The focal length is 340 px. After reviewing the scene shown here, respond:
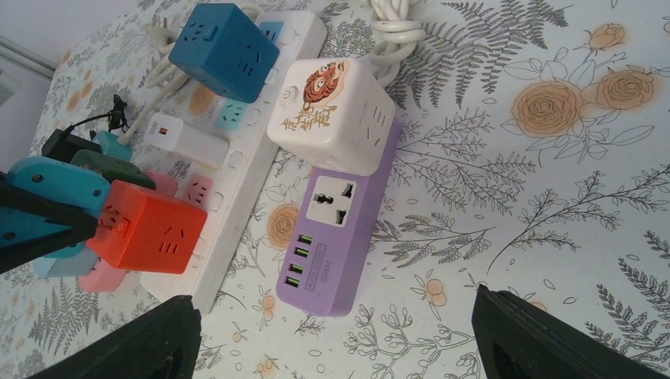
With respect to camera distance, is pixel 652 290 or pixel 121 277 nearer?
pixel 652 290

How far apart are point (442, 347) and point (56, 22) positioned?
83.5 centimetres

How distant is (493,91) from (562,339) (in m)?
0.214

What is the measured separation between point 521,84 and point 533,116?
2.7 centimetres

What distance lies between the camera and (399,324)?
227mm

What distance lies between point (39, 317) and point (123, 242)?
0.335 m

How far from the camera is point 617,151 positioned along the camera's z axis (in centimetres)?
19.6

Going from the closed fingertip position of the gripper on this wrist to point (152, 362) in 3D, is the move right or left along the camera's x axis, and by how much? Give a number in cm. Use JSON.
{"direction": "left", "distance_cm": 4.3}

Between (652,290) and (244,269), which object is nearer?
(652,290)

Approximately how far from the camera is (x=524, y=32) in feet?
0.796

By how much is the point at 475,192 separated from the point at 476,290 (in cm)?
6.4

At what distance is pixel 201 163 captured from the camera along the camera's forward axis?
300mm

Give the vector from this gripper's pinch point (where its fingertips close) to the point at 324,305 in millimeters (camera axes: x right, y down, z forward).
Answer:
(-10, 41, 128)

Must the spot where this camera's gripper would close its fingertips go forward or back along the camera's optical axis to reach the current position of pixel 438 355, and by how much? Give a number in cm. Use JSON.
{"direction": "forward", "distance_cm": 11.5}

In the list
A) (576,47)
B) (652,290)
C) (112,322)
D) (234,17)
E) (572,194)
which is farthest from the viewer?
(112,322)

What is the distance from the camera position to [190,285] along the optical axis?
0.951 feet

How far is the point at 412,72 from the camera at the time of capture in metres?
0.278

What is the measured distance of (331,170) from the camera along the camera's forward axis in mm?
252

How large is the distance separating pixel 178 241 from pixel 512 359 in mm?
267

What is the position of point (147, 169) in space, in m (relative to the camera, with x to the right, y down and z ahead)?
(-0.240, -0.029, 0.428)

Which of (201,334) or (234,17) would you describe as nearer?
(234,17)

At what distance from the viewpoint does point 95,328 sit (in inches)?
15.17

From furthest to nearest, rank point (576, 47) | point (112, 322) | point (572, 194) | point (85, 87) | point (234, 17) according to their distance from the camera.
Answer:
point (85, 87) > point (112, 322) > point (234, 17) > point (576, 47) > point (572, 194)

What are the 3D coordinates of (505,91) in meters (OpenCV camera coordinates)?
(0.119, -0.071, 0.237)

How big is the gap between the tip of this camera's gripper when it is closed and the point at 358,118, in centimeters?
12.7

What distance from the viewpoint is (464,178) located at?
23.4 cm

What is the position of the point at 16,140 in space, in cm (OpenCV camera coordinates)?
(-63.5, -10.2, 66.6)
